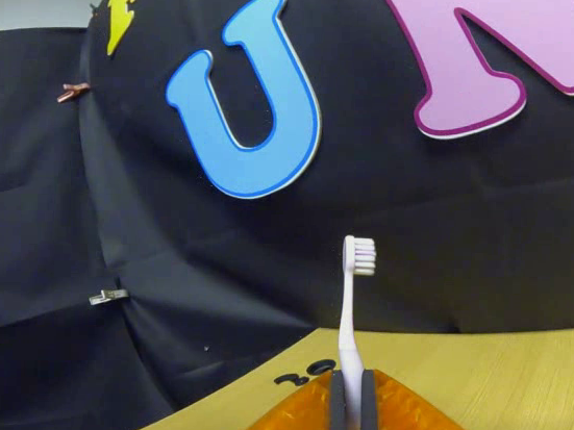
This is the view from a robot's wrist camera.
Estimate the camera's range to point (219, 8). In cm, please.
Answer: It's 44.7 centimeters away.
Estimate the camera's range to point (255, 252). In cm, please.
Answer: It's 60.2 centimeters away.
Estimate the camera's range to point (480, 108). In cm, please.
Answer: It's 28.3 centimeters away.
